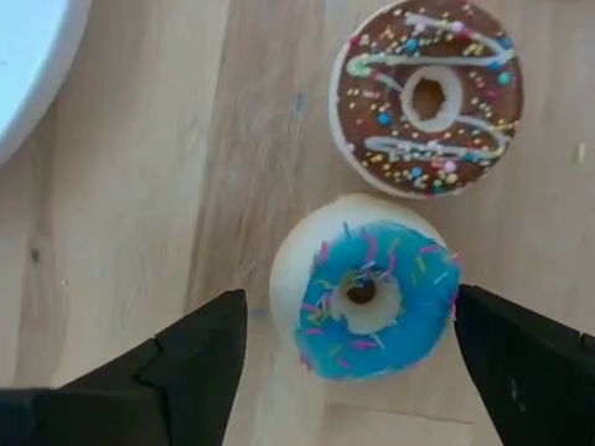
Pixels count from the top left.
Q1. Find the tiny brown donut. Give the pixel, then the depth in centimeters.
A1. x=429, y=96, 9.6 cm

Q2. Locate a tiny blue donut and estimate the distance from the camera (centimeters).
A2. x=368, y=301, 9.7 cm

